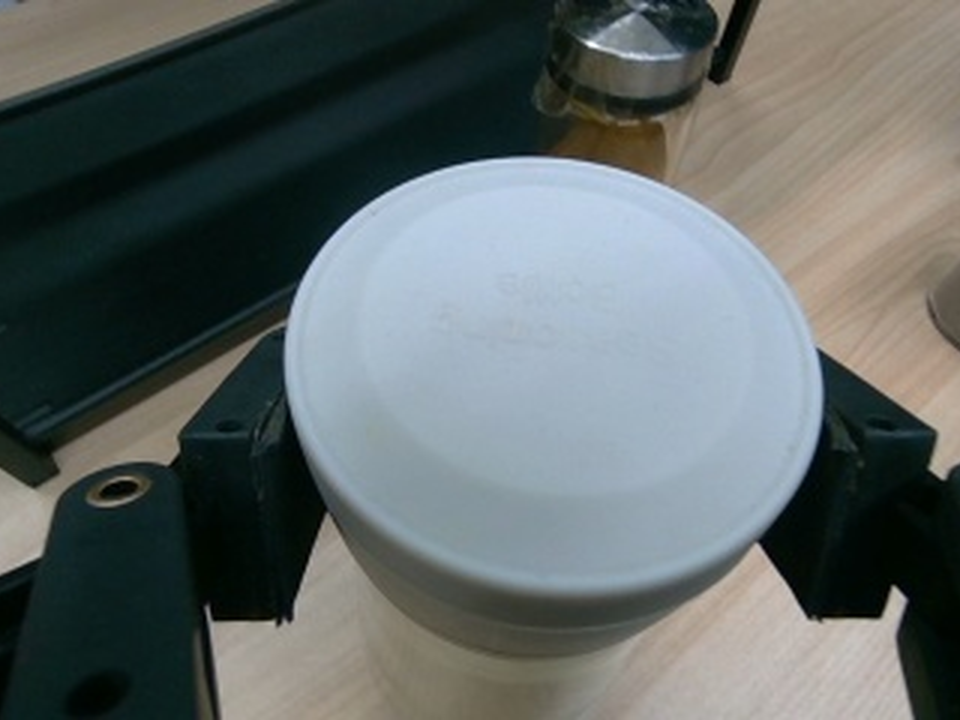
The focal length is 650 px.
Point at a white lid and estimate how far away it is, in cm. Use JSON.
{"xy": [550, 361], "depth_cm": 7.7}
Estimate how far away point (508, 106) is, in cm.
33.8
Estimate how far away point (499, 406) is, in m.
0.074
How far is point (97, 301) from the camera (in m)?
0.261
